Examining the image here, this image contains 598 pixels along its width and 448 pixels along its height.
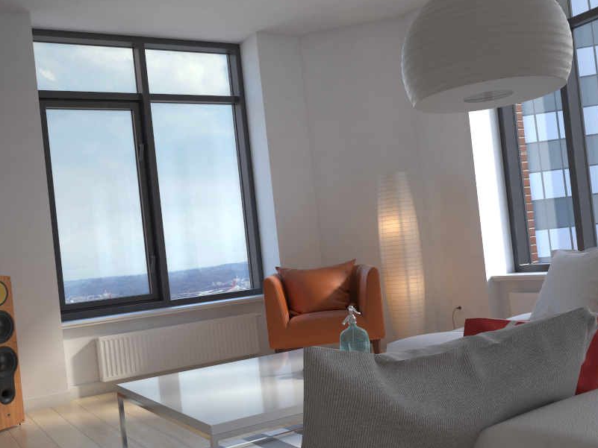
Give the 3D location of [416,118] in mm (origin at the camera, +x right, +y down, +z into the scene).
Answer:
(1060, -946, 6019)

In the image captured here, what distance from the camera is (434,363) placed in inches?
35.2

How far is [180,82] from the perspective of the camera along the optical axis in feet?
20.2

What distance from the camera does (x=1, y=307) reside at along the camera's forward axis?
429cm

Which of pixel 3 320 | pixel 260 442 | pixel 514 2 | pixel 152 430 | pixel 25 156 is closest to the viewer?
pixel 514 2

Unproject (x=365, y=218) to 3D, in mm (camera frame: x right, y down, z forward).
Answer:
(613, -54, 6137)

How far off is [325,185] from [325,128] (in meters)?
0.54

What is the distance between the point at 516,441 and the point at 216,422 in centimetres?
146

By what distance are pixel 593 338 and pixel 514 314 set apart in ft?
14.2

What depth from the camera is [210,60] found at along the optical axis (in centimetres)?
633

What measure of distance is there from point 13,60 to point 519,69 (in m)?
4.05

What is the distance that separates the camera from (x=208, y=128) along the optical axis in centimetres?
626

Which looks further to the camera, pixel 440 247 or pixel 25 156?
pixel 440 247

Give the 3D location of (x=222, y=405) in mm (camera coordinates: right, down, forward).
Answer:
(-273, 653, 2349)

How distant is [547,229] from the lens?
17.9ft

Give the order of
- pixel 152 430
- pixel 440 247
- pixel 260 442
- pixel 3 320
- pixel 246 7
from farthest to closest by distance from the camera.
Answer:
pixel 440 247
pixel 246 7
pixel 3 320
pixel 152 430
pixel 260 442

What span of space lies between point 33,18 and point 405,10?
3.13 m

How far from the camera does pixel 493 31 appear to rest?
2176 millimetres

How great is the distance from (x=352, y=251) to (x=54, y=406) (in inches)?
113

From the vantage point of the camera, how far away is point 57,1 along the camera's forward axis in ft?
16.1

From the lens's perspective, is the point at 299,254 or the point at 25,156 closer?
the point at 25,156

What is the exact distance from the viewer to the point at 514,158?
18.5 feet

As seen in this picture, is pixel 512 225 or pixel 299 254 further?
pixel 299 254
